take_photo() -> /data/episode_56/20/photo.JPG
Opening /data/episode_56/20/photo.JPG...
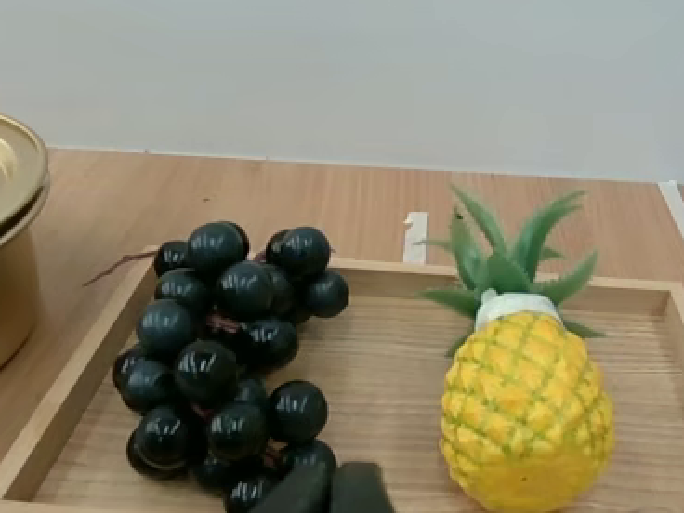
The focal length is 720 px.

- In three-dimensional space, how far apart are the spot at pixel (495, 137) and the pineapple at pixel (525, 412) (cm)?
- 28.8 centimetres
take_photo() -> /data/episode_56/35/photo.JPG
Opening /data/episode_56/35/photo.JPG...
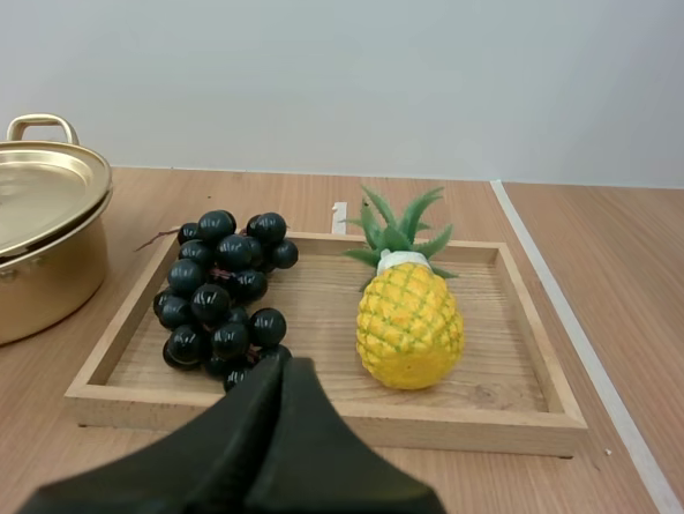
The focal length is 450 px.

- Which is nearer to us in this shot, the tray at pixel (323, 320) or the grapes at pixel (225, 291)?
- the grapes
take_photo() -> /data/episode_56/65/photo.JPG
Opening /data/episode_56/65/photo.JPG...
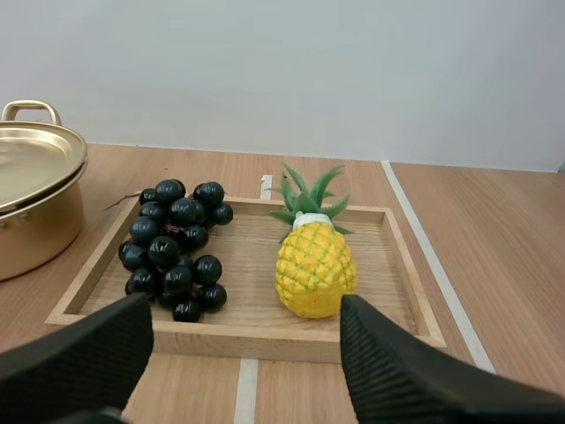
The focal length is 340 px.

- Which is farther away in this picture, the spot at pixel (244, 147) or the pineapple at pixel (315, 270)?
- the spot at pixel (244, 147)
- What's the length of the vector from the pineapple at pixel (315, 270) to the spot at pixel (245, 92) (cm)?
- 29.9 centimetres
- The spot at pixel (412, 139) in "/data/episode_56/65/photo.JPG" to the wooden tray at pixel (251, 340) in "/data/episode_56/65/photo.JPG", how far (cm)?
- 36.8 centimetres
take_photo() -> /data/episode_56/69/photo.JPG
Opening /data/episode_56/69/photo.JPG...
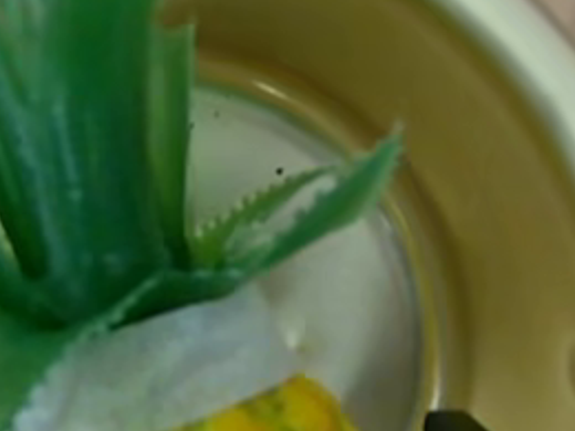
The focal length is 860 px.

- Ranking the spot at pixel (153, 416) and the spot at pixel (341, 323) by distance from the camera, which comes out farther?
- the spot at pixel (341, 323)
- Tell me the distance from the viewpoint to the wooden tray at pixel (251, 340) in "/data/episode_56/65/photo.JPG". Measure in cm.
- 22.4 centimetres
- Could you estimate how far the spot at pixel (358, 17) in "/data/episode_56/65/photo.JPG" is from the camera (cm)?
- 38.7 centimetres
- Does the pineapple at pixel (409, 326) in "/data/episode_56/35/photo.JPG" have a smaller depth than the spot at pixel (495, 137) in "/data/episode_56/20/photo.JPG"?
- yes
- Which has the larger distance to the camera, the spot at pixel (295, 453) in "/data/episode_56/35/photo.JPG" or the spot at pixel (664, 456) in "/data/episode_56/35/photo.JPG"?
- the spot at pixel (664, 456) in "/data/episode_56/35/photo.JPG"
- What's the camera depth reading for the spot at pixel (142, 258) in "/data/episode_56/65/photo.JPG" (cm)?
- 24.1 centimetres
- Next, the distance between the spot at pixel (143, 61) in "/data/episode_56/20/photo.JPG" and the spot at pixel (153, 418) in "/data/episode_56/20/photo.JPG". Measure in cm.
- 29.9 centimetres
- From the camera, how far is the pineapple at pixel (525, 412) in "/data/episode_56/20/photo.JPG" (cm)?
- 21.3 centimetres
